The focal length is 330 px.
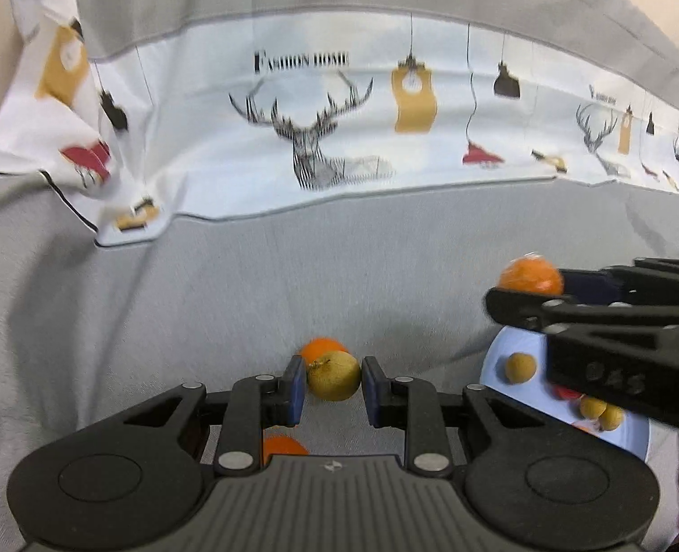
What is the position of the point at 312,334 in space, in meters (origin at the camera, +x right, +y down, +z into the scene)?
(-0.022, 0.047, 0.267)

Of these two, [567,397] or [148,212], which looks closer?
[567,397]

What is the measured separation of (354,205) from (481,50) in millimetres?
345

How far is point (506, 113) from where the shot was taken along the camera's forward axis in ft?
1.500

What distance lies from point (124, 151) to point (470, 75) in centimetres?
50.9

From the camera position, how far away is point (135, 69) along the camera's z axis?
0.296m

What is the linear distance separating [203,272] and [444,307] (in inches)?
8.80

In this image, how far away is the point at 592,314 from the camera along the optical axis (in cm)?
9.6

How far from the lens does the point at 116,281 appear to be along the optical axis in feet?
0.904

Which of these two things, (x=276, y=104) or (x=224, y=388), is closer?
(x=224, y=388)

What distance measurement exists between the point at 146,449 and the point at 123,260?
302 millimetres

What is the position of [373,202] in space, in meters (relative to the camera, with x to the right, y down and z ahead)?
(0.038, -0.083, 0.369)

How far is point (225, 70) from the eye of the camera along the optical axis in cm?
34.2

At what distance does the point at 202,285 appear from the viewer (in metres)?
0.283

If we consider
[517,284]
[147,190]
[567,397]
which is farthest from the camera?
[147,190]

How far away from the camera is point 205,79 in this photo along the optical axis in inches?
13.41

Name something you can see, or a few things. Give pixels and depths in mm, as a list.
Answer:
- grey cloth (211, 306): 272 mm
- small yellow-green citrus fruit (334, 377): 141 mm
- patterned fabric (327, 127): 415 mm
- pale blue plate (497, 365): 243 mm

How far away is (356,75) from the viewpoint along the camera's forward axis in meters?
0.397
